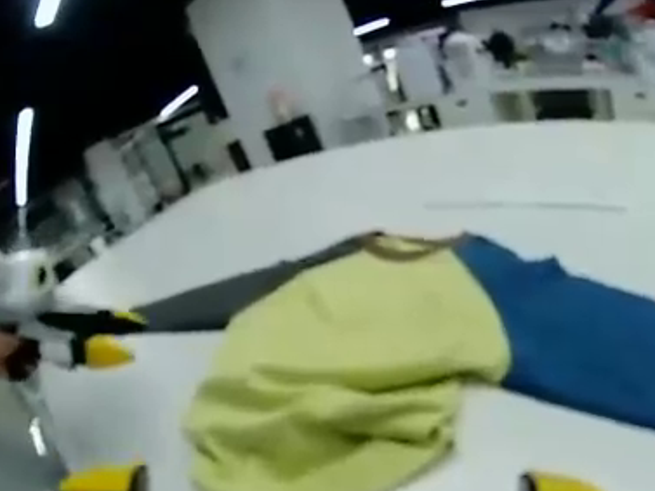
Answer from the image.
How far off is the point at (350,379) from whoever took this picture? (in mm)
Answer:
224 mm
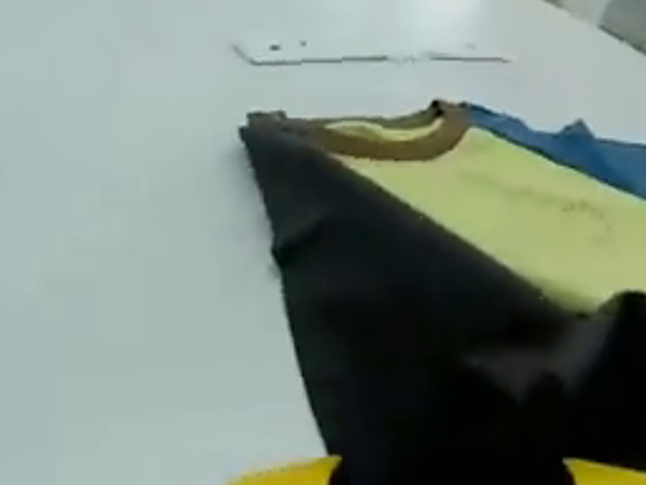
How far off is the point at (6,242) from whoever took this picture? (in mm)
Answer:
214 mm
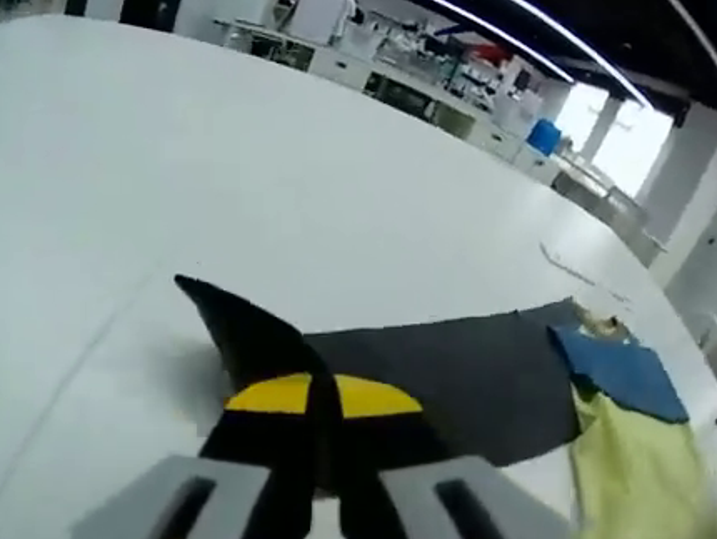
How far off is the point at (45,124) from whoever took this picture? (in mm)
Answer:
246 mm
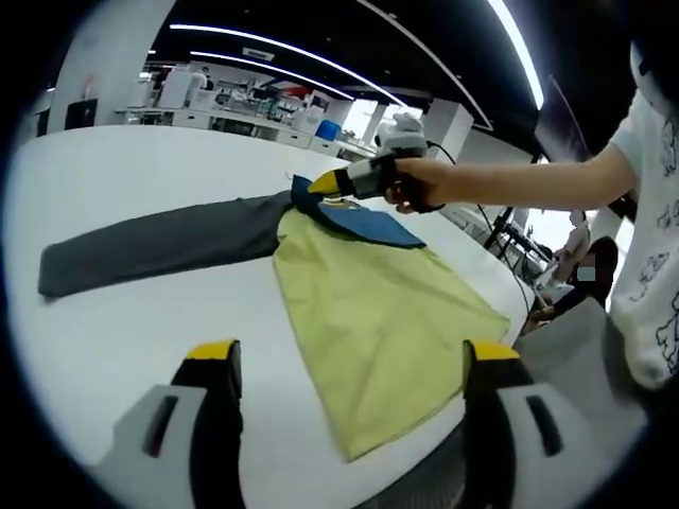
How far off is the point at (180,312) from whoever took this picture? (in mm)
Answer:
136 mm
